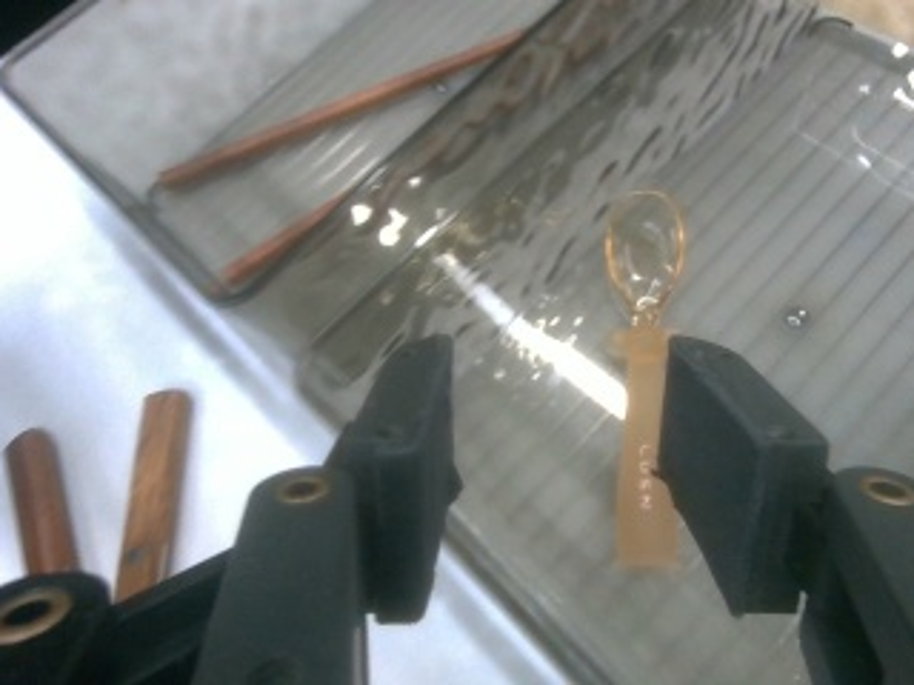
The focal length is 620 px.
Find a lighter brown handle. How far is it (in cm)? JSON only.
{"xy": [646, 520], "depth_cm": 18.5}
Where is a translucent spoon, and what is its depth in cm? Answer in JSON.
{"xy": [646, 235], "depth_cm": 23.6}
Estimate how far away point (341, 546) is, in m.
0.06
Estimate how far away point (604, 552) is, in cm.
19.6
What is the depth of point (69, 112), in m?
0.25
